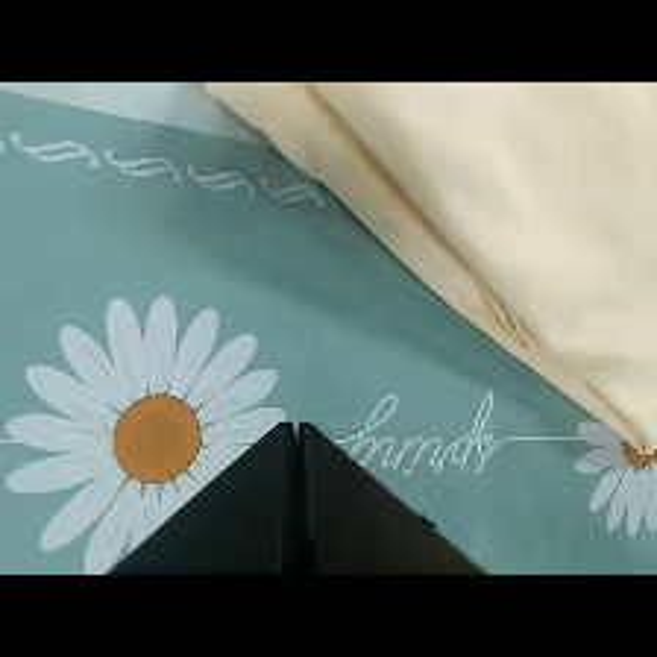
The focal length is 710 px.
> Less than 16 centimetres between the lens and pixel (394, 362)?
No.
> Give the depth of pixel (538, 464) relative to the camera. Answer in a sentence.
The distance from the camera to pixel (538, 464) is 40.5 centimetres.
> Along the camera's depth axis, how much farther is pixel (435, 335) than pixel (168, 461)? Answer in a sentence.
The depth of pixel (435, 335) exceeds that of pixel (168, 461) by 6.5 centimetres.
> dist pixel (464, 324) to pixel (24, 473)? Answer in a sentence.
The actual distance between pixel (464, 324) and pixel (24, 473) is close to 22.7 centimetres.
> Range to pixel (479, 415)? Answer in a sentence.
The scene depth at pixel (479, 415) is 38.3 centimetres.
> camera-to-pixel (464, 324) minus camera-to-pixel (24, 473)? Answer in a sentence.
From the camera, pixel (464, 324) is more distant than pixel (24, 473) by 10.1 centimetres.
